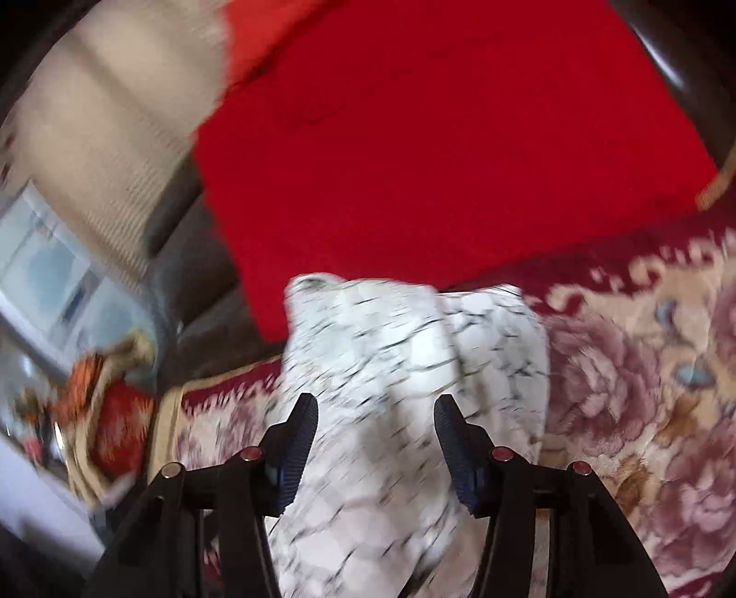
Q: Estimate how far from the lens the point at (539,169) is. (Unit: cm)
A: Roughly 28.0cm
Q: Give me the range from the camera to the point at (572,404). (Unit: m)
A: Roughly 0.170m
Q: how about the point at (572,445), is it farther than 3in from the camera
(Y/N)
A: Y
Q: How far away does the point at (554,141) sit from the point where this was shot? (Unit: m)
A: Roughly 0.255m
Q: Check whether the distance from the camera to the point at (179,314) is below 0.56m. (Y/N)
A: N
